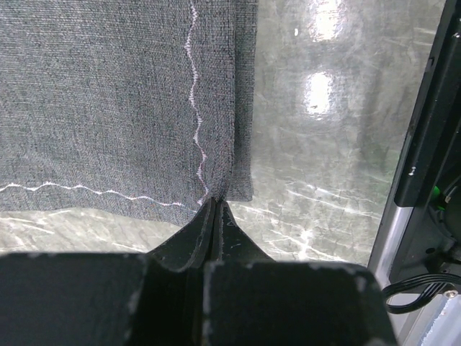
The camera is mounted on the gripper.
How far is it, along the gripper's heading, from the fingertips to the cloth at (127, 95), in millimeters? A rough figure will do. Use a full sentence.
=> In the pointing direction, the distance still to close between the jaws and the cloth is 49 millimeters.
Should you shift left or right to be lined up with the cloth? Use a full sentence.
=> From the hand's current position, the cloth is to the left.
